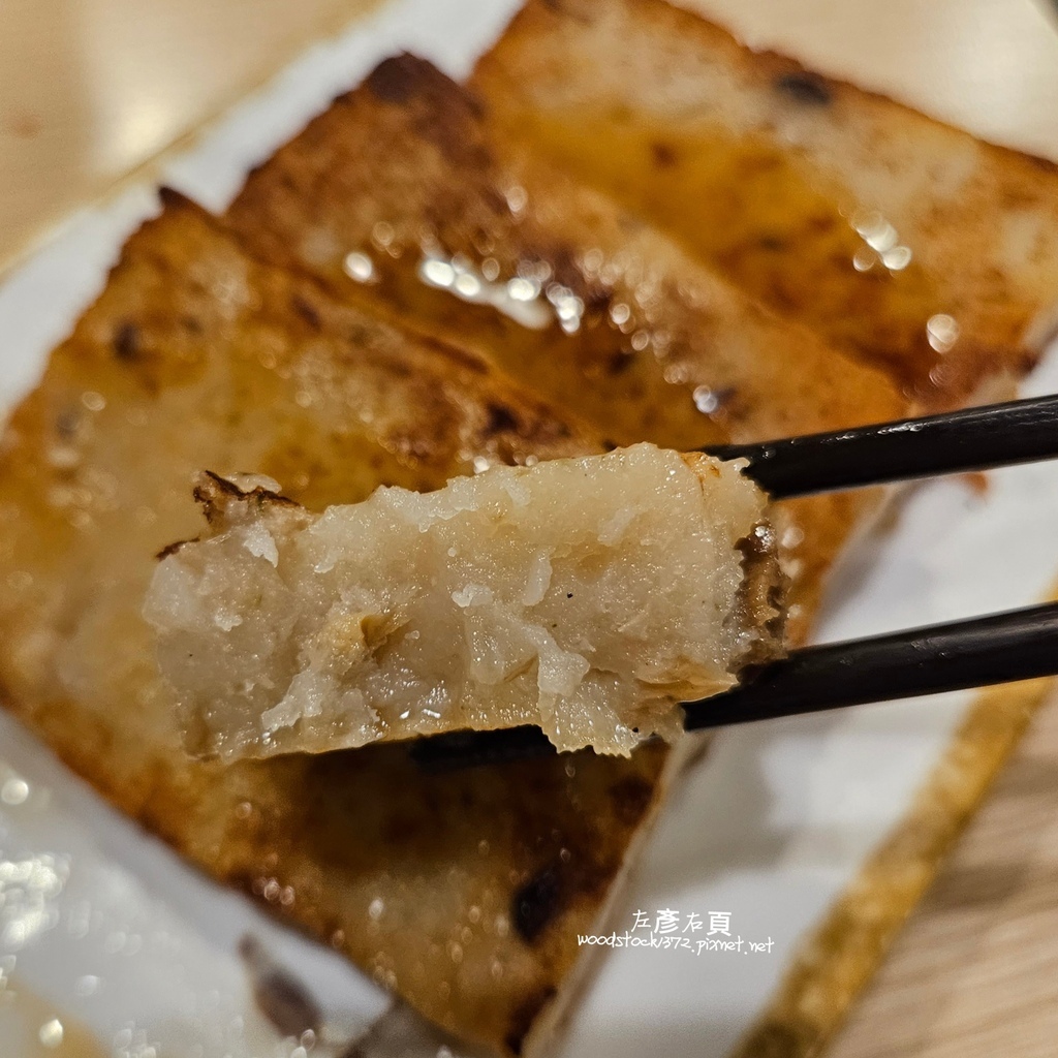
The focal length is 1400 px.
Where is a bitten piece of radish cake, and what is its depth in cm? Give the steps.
Position in the image: (467, 609)
Opposite edges: (160, 641), (779, 577)
Size in pixels = √((779 - 160)² + (641 - 577)²) = 622 px
Real size ≈ 4.5 cm
Depth = focal length × real size / size in pixels = 1400 × 4.5 / 622 = 10.1 cm
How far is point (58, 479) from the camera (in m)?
0.13
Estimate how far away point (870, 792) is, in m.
0.13
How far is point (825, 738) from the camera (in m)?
0.13
